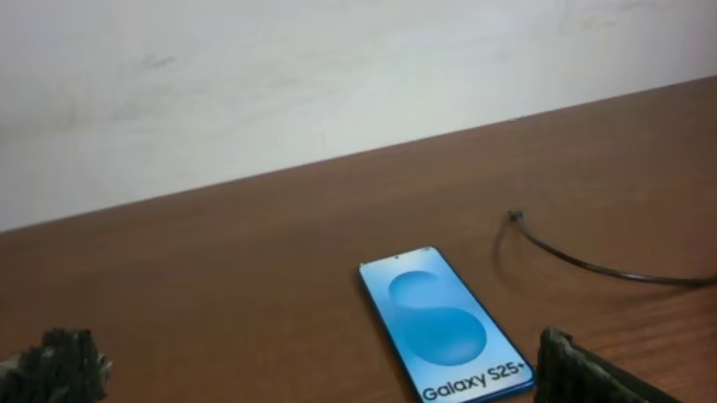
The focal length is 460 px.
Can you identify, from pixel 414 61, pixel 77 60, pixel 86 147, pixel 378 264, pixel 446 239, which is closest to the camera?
pixel 378 264

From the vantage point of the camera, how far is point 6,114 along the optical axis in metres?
0.500

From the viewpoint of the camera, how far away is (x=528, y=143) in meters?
0.616

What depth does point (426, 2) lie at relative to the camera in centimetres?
58.3

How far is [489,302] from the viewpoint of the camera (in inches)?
14.41

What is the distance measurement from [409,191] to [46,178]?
0.446 m

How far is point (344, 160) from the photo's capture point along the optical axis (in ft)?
2.064

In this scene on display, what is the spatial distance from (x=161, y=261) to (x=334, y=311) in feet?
0.666

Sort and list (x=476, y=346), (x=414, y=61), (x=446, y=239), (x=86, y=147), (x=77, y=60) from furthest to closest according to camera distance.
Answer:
(x=414, y=61), (x=86, y=147), (x=77, y=60), (x=446, y=239), (x=476, y=346)

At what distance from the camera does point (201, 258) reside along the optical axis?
18.06 inches

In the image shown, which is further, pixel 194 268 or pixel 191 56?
pixel 191 56

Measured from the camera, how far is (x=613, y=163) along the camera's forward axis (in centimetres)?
54.4

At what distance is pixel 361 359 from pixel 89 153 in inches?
17.10

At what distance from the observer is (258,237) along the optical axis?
48.3cm

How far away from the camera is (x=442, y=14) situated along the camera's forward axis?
596 millimetres

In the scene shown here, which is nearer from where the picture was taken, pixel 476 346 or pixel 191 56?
pixel 476 346

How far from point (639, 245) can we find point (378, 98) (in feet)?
1.145

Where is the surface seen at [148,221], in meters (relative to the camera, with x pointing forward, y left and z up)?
(0.537, 0.251, -0.024)

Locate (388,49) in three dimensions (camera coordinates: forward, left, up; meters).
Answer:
(0.596, -0.037, 0.196)

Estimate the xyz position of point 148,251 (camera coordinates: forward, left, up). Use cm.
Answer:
(48.0, 22.4, -5.3)

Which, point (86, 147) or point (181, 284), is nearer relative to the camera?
point (181, 284)

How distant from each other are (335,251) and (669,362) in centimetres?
26.5

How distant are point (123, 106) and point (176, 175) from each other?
0.354ft
